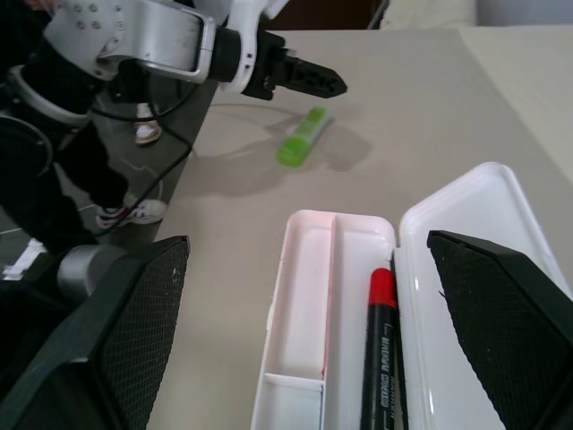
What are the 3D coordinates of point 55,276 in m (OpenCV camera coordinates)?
(-0.263, 0.072, 0.407)

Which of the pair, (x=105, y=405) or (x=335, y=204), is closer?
(x=105, y=405)

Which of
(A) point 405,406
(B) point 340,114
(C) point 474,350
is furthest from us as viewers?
(B) point 340,114

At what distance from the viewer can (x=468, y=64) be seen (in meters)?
0.519

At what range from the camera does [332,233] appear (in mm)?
288

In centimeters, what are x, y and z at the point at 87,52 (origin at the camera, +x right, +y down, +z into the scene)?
(-15.0, -12.5, 27.0)

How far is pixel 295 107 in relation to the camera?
0.444 m

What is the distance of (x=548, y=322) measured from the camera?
60 mm

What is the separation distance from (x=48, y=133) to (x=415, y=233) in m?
0.319

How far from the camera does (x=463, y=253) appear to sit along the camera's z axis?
8.6 centimetres

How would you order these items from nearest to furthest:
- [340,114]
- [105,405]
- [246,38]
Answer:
[105,405], [246,38], [340,114]

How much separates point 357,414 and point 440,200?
0.522ft

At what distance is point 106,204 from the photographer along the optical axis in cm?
113.4

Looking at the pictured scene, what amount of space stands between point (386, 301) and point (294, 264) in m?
0.075

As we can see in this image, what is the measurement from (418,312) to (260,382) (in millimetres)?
114

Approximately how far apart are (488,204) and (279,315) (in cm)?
15.7

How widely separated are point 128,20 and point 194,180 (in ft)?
0.502

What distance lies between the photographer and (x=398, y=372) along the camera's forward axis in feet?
0.721

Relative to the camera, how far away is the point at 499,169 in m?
0.225

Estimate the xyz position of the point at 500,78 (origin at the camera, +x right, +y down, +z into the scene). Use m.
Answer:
(0.304, -0.189, 0.486)

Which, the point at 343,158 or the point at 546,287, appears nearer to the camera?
the point at 546,287

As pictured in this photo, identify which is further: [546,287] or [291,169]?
[291,169]

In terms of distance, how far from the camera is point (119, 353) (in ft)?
0.197
